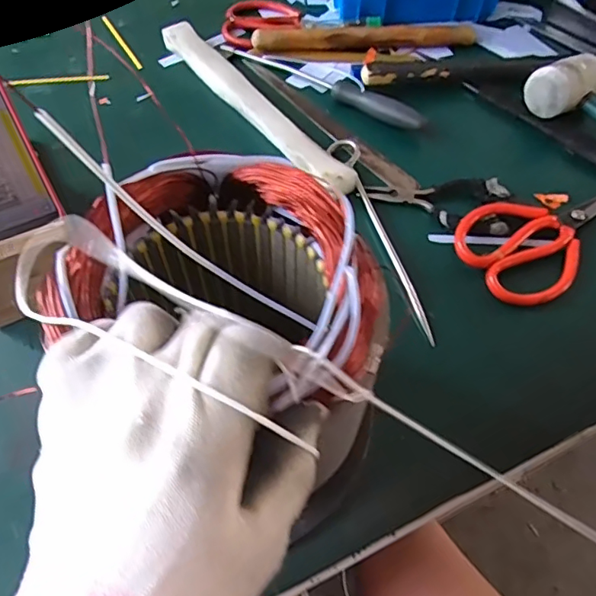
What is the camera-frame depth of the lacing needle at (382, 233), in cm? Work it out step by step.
Opposite edges: (331, 143), (434, 338)
True span across the line of sight ≈ 18.9 cm
Span in the image = √((434 − 331)² + (338 − 143)²) = 221 px
Focal length ≈ 530 px
Distance from the camera = focal length × true span ÷ span in the image = 530 × 18.9 ÷ 221 = 45.3 cm
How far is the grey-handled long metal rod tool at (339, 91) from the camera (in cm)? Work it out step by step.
Opposite edges: (222, 46), (424, 125)
True span across the line of sight ≈ 22.8 cm
Span in the image = √((424 − 222)² + (125 − 46)²) = 217 px
Distance from the camera = focal length × true span ÷ span in the image = 530 × 22.8 ÷ 217 = 55.7 cm
